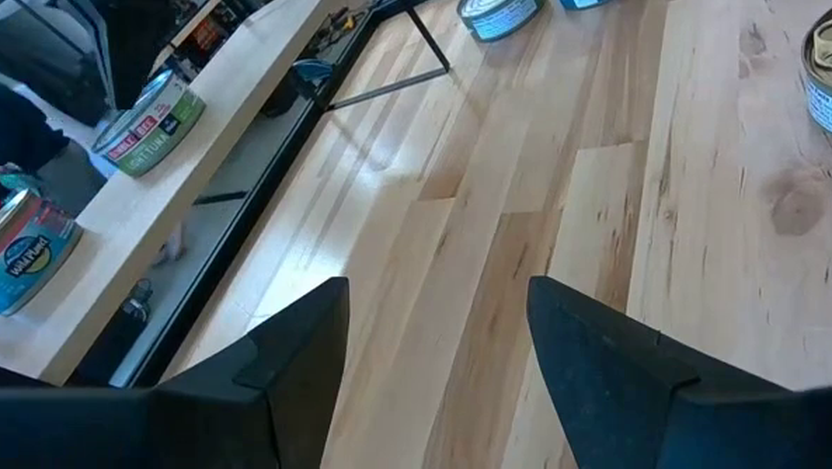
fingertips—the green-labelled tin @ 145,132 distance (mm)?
~319 millimeters
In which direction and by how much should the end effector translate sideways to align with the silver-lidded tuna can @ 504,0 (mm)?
right: 85 millimeters
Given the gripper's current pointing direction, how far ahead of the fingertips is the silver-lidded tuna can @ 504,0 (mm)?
~378 millimeters
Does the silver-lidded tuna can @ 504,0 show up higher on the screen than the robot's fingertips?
yes
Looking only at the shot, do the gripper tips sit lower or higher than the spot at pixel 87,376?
higher
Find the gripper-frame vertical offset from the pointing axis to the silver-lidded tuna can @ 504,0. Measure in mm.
up: 105 millimeters
